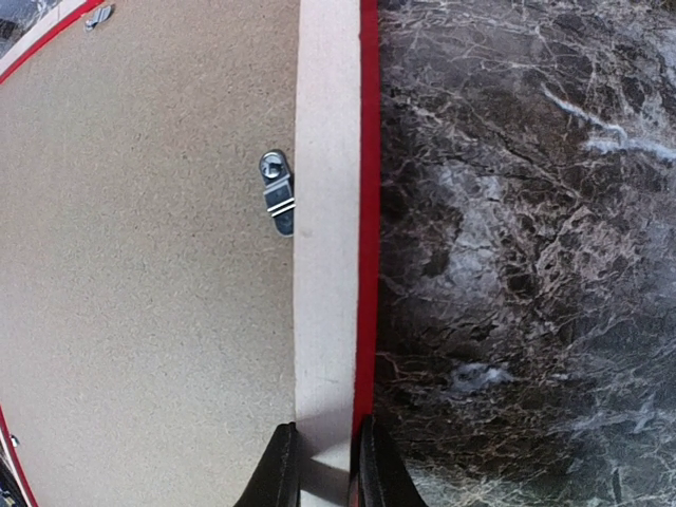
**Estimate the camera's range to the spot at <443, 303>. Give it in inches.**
3.6 in or so.

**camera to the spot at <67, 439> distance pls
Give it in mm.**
Roughly 154 mm.

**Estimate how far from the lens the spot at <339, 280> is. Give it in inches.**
Its depth is about 3.1 in.

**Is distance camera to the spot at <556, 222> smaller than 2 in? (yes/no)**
No.

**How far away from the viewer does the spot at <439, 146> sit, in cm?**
Maybe 8.9 cm.

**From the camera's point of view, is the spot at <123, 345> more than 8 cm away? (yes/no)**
Yes.

